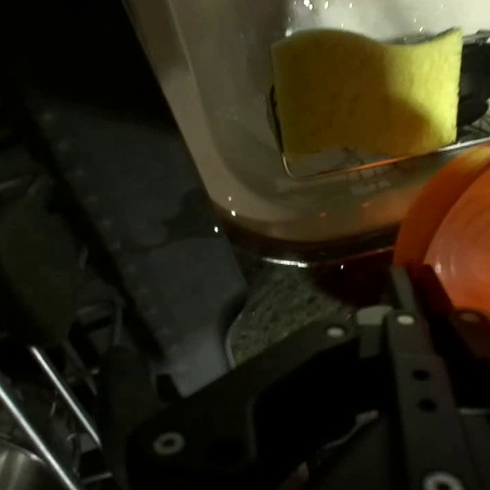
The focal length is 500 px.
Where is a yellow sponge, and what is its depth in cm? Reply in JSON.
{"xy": [365, 89], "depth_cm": 30.1}
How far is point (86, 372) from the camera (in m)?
0.242
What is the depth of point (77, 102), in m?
0.208
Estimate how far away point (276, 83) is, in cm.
29.5
